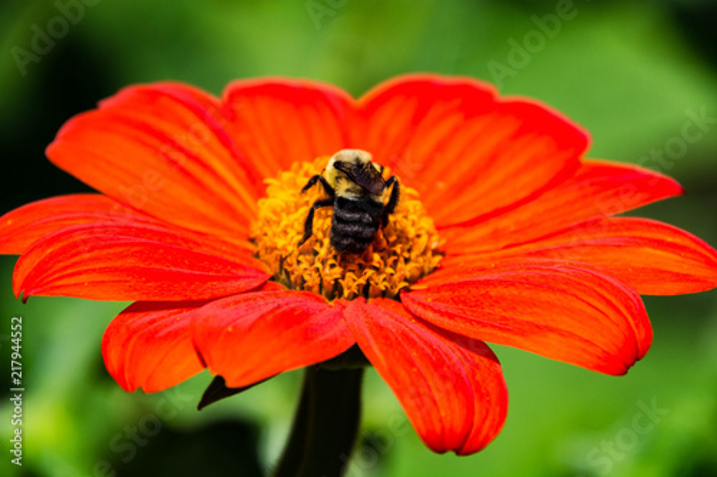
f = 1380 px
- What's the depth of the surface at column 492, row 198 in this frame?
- 191 mm.
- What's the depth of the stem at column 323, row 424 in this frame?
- 167 mm.
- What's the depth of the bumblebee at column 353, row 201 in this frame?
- 169 mm.
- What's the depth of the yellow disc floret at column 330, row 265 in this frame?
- 172 mm.
